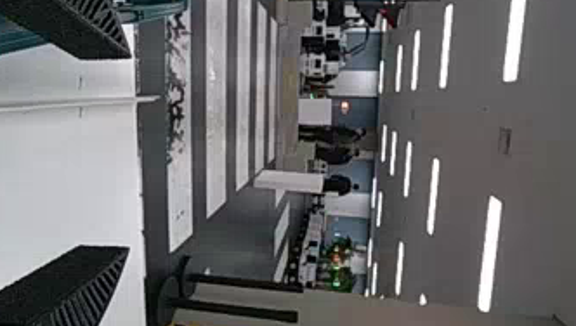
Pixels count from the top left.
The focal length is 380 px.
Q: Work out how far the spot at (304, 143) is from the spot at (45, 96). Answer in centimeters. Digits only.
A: 811.9
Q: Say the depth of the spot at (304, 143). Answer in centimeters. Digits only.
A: 852.0
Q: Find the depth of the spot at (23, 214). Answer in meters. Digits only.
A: 0.396
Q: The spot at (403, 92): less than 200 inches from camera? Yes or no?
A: no
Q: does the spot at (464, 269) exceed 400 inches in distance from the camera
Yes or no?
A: no
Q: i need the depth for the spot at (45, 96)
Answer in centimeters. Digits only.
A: 43.6
